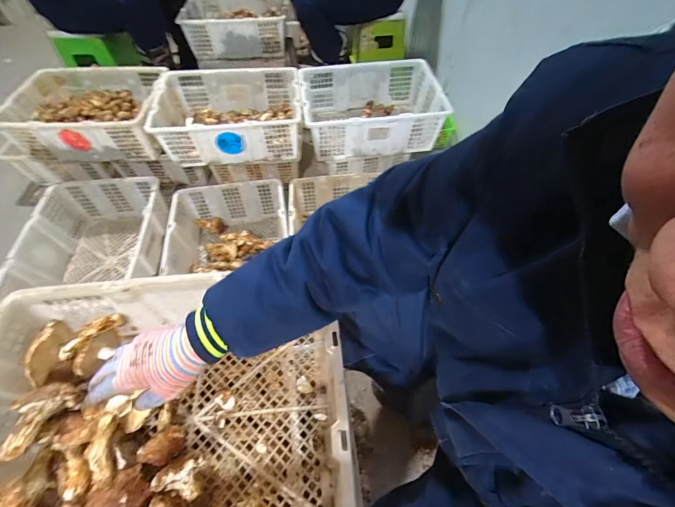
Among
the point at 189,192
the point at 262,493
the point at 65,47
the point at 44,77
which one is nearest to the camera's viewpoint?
the point at 262,493

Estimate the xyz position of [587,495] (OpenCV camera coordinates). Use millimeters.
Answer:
(127, 123, 160)

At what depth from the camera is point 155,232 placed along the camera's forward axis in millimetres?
1039

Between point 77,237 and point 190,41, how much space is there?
3.142 ft

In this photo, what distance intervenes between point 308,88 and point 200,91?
0.40m

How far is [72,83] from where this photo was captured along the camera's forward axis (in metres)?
1.19

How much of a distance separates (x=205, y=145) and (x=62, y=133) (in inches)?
16.58

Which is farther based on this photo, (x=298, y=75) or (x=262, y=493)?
(x=298, y=75)

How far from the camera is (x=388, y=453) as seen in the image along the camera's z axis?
2.505 ft

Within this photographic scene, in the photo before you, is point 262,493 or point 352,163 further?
point 352,163

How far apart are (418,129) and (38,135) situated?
1196 mm

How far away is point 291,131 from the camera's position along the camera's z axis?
100.3 cm

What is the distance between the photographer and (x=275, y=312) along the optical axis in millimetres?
362

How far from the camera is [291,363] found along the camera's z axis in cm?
56.2

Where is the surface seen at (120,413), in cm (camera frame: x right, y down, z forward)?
(-30.6, 22.5, 44.3)

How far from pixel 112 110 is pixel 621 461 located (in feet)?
4.76

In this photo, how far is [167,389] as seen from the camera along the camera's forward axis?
362 mm

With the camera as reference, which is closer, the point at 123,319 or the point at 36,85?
the point at 123,319

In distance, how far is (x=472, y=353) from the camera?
27.1 centimetres

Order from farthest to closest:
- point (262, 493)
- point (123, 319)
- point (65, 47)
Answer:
point (65, 47) → point (123, 319) → point (262, 493)

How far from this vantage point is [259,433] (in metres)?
0.50

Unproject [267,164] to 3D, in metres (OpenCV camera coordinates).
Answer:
(-0.245, -0.313, 1.102)

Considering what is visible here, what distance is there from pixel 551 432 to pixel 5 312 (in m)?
0.65
